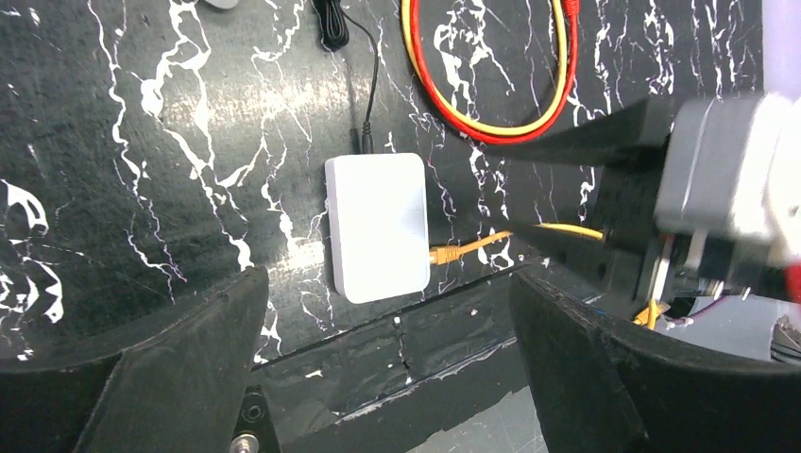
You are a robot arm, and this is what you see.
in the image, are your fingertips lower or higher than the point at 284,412 higher
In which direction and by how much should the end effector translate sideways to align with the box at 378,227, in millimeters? 8 mm left
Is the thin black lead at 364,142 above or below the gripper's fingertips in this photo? above
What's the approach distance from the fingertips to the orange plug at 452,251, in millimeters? 118 mm
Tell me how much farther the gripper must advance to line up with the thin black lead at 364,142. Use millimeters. 162 mm
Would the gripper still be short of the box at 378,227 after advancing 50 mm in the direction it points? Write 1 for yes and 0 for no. 1
